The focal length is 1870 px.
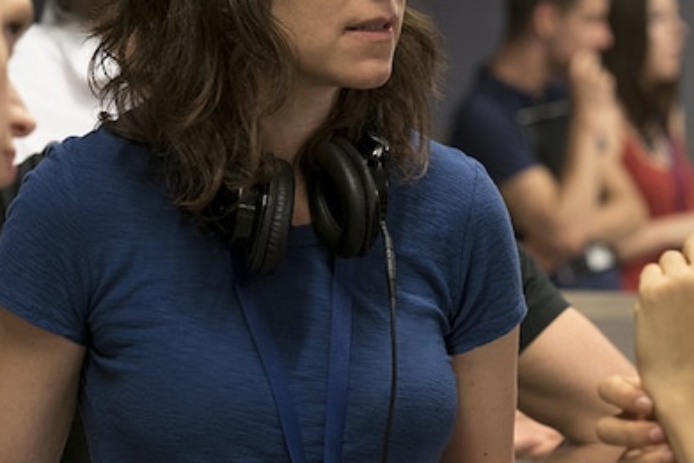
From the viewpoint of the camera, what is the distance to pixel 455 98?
26.1 feet

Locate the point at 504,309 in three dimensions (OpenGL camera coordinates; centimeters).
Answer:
(16, -8, -193)

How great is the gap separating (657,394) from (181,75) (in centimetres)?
64

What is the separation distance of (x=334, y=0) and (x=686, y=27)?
19.3 feet

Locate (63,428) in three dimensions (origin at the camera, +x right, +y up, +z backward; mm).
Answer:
(-279, -194, -1878)

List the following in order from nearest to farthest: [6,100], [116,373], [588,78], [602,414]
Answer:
[6,100] → [116,373] → [602,414] → [588,78]

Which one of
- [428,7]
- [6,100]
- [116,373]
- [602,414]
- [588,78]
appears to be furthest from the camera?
[428,7]

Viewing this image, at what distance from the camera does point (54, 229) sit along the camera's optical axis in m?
1.82

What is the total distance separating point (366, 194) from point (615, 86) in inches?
154

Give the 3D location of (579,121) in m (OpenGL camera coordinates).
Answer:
(0.68, 0.32, -5.44)

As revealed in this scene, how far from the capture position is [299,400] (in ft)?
5.92

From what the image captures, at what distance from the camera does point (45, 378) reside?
1828mm

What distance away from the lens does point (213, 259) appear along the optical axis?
1.84 m

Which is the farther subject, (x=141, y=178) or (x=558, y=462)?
(x=558, y=462)

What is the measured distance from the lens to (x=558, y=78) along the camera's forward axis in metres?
5.77

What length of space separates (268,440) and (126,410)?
136 millimetres

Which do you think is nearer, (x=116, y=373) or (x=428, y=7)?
(x=116, y=373)

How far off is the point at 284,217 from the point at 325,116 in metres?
0.18

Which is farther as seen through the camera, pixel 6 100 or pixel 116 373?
pixel 116 373

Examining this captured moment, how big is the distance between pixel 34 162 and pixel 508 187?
10.8 feet

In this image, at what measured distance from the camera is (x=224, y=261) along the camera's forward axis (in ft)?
6.04

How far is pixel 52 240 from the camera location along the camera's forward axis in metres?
1.82

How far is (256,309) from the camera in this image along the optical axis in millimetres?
1826
